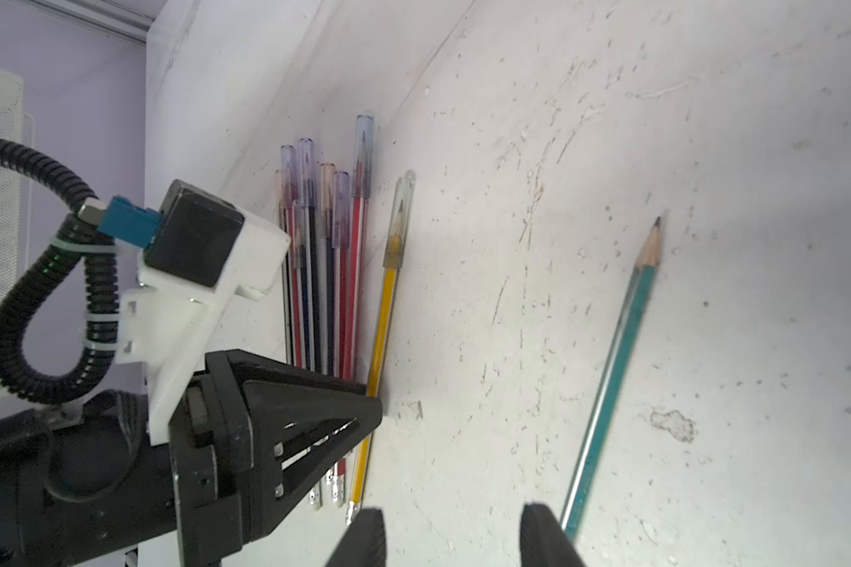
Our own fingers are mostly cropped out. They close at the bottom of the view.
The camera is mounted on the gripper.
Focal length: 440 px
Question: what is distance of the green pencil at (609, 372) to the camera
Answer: approximately 166 mm

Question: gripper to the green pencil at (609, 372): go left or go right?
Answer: right

